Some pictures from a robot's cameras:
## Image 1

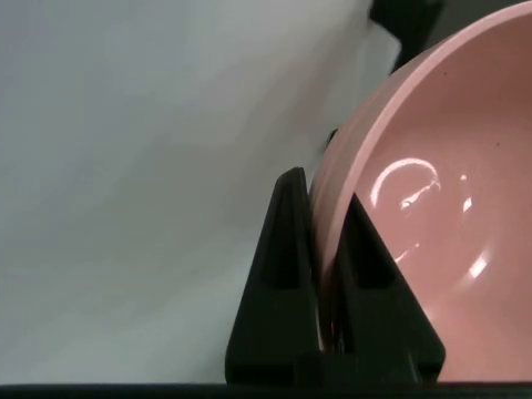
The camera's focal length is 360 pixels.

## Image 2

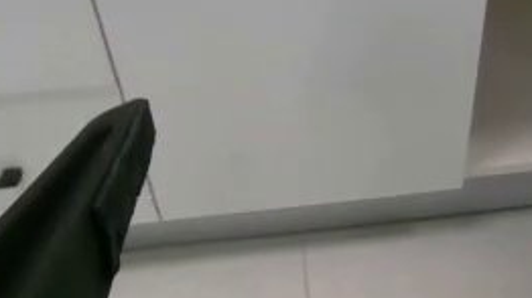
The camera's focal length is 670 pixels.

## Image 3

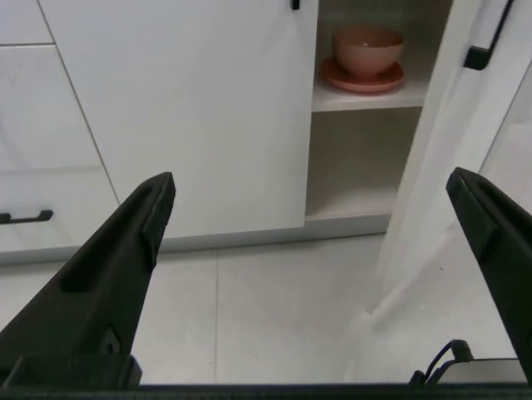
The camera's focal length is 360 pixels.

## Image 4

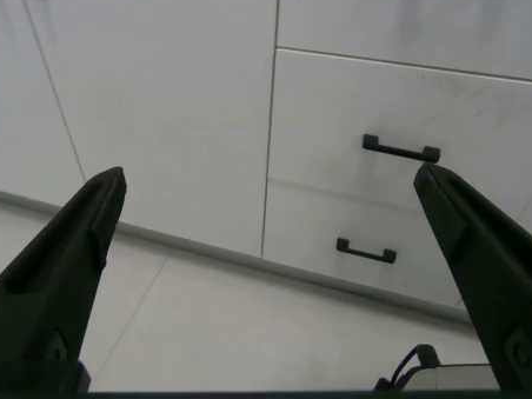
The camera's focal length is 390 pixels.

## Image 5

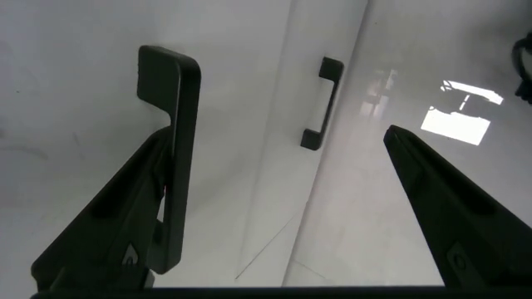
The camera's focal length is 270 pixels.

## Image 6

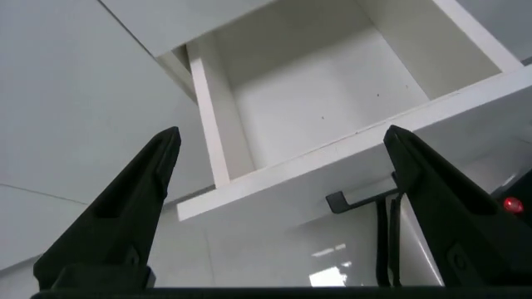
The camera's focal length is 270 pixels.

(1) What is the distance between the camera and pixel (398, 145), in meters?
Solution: 0.117
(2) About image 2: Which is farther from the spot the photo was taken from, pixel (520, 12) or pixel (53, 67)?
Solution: pixel (520, 12)
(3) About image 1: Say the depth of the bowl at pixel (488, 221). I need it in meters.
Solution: 0.170
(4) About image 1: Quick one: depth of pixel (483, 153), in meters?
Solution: 0.160
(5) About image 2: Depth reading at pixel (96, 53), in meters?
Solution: 0.692
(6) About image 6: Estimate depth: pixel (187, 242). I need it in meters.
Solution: 0.809
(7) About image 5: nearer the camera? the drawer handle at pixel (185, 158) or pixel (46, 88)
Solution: pixel (46, 88)
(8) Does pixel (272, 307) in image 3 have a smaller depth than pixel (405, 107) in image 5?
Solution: No.
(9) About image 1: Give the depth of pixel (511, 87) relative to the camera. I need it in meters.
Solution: 0.134
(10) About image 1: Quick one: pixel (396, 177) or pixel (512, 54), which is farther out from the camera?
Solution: pixel (396, 177)
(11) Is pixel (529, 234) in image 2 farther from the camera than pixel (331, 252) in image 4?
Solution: Yes.
